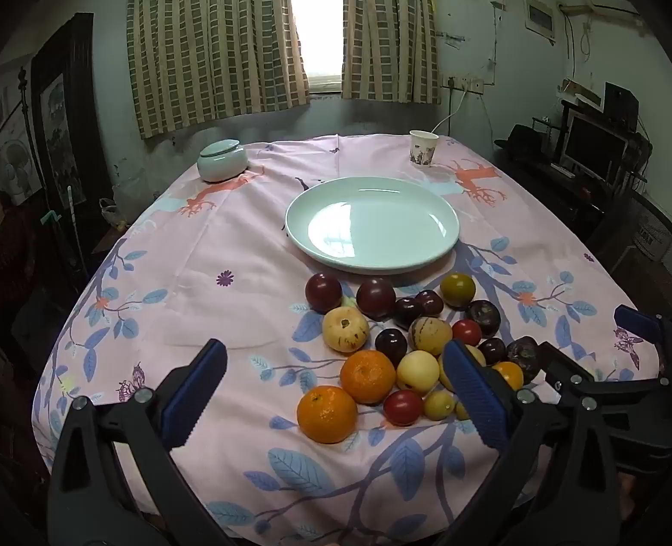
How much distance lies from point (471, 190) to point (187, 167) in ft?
4.53

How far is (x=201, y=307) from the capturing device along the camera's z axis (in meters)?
0.29

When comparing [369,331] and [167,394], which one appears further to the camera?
[369,331]

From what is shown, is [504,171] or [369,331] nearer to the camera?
[369,331]

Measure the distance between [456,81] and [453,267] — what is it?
126.9 centimetres

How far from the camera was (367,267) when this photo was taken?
0.942ft

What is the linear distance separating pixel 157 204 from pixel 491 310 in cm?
67.4

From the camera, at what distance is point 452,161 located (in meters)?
0.60

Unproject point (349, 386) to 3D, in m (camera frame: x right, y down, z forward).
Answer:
(0.011, 0.089, 0.196)

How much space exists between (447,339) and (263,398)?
17.3 cm

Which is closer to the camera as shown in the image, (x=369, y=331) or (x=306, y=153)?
(x=369, y=331)

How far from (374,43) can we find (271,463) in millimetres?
1294

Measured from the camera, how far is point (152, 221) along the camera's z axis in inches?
17.98

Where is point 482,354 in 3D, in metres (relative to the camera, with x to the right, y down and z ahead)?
(0.134, 0.075, 0.206)

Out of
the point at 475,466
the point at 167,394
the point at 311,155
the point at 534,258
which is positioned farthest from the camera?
the point at 311,155

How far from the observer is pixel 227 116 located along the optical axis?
0.98 meters

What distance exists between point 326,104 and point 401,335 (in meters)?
1.23

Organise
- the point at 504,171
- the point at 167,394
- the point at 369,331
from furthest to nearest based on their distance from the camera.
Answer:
the point at 504,171 → the point at 369,331 → the point at 167,394

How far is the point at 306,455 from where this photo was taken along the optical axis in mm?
164

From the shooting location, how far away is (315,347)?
0.25 meters

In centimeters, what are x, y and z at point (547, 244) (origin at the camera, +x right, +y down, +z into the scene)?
(35.7, -4.4, 33.8)

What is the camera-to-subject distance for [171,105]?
0.91m

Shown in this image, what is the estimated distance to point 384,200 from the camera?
0.45 meters
